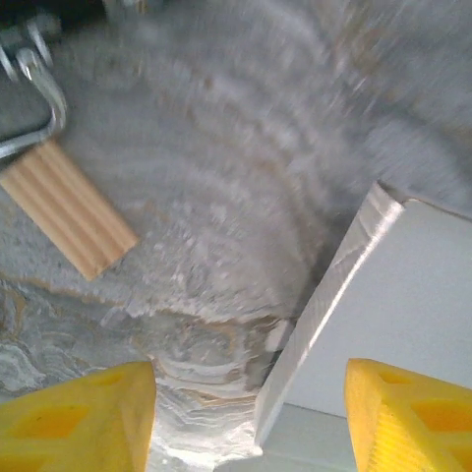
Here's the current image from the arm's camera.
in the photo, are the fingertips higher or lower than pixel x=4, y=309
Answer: Lower.
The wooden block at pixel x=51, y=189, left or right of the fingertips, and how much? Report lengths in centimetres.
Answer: Left: 8.7 cm.
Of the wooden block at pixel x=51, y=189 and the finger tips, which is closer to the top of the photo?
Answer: The wooden block at pixel x=51, y=189.
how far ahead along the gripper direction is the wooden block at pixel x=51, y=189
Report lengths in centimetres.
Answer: Around 9.3 cm.
